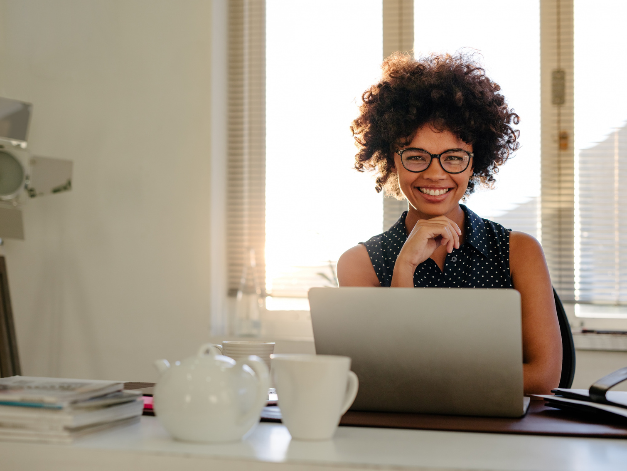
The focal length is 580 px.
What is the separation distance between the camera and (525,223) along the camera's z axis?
2566 mm

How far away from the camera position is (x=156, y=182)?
2652 millimetres

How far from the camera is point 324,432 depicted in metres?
0.68

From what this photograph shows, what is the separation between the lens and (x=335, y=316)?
82 cm

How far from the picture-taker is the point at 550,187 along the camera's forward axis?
254 centimetres

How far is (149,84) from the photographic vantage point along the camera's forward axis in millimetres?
2668

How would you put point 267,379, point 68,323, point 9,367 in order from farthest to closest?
1. point 68,323
2. point 9,367
3. point 267,379

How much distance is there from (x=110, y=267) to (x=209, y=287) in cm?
48

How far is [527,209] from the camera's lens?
8.43ft

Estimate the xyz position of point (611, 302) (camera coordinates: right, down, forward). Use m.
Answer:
(1.28, 0.29, 2.49)

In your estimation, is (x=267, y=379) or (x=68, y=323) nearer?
(x=267, y=379)

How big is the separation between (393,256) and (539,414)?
33.8 inches

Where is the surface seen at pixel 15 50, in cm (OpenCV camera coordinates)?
(-143, -88, 277)

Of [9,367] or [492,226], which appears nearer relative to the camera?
[492,226]

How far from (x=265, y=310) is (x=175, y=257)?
49cm

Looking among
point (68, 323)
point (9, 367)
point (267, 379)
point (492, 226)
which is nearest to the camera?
point (267, 379)

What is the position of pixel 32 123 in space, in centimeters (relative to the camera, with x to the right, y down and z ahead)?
(-133, -53, 274)

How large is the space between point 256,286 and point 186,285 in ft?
1.04

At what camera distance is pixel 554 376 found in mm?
1320

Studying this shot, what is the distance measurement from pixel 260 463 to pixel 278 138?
2332 mm

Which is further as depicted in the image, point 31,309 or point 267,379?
point 31,309

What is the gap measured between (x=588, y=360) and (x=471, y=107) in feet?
4.34

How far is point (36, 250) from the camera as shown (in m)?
2.75
